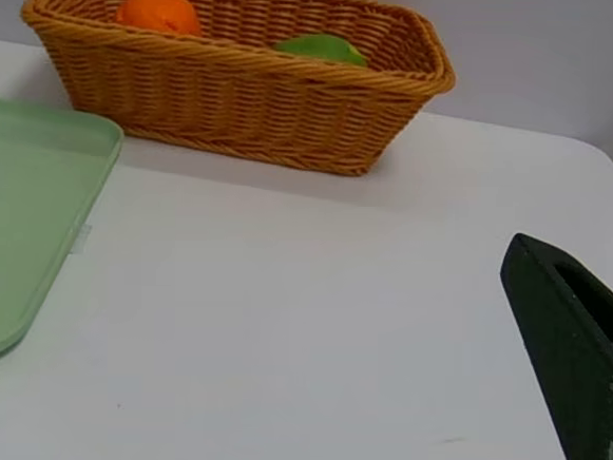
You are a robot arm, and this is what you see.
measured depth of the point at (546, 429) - 34 cm
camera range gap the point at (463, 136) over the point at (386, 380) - 31 cm
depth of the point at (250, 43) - 61 cm
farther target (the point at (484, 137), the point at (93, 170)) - the point at (484, 137)
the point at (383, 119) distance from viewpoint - 48 cm
